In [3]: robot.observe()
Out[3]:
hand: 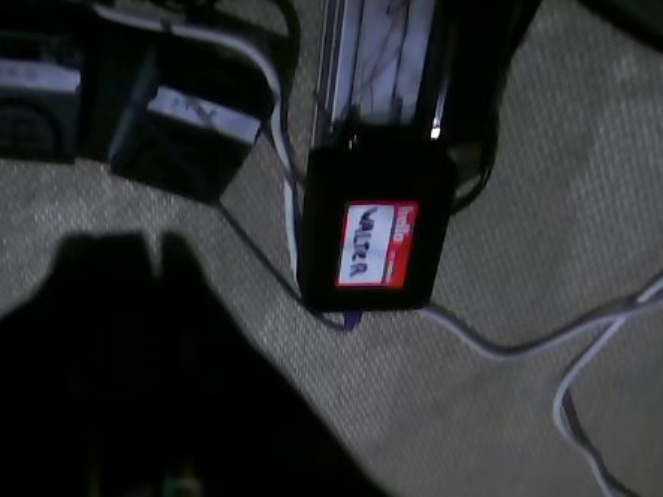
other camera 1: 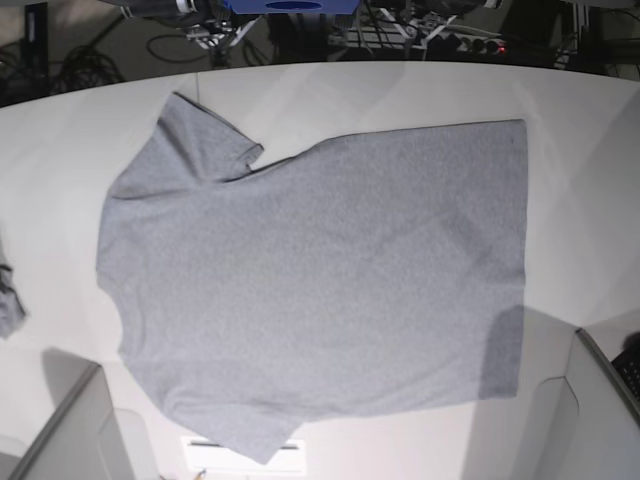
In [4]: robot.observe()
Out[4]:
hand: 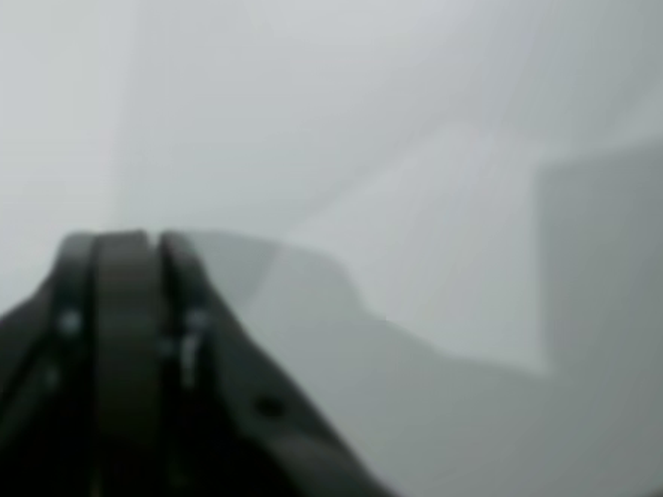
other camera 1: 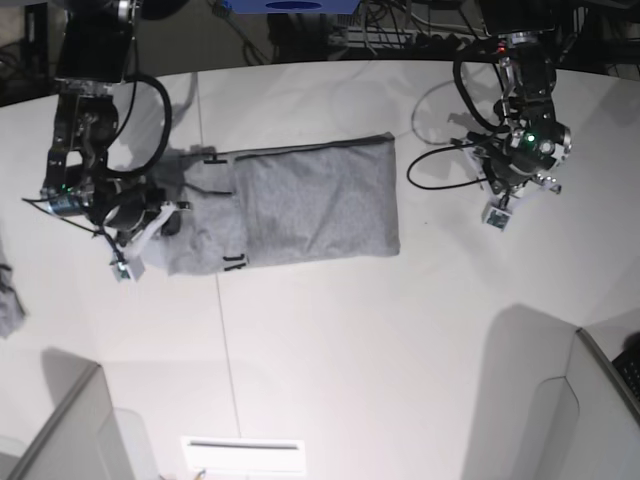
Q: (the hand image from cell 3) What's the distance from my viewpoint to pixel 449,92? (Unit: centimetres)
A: ~60.7 cm
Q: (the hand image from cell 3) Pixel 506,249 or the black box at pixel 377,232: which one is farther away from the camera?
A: pixel 506,249
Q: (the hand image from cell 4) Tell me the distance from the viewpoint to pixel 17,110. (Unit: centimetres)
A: ~12.2 cm
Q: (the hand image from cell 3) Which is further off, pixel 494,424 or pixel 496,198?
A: pixel 494,424
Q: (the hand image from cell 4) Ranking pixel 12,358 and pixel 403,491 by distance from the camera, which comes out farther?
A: pixel 403,491
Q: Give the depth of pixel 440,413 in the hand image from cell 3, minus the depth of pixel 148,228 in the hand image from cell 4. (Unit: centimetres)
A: 83.4 cm
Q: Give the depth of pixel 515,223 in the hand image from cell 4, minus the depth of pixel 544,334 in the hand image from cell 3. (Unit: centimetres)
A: -78.6 cm
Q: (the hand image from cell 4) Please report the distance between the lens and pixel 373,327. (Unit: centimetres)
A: ~13.0 cm
